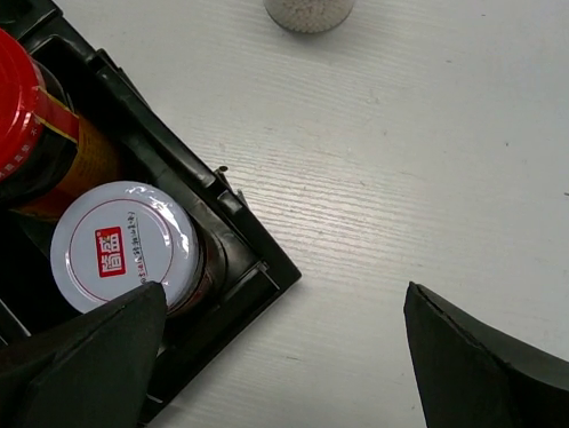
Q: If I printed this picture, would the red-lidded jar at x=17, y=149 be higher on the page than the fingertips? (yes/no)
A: Yes.
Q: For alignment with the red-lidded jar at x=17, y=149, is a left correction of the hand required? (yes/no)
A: Yes.
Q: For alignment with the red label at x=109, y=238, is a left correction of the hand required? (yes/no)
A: Yes.
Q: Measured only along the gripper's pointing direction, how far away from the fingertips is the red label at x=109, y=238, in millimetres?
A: 39 mm.
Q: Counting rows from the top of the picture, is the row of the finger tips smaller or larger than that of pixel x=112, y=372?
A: Smaller.
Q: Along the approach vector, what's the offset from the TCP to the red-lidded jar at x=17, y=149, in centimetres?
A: 4.2 cm.
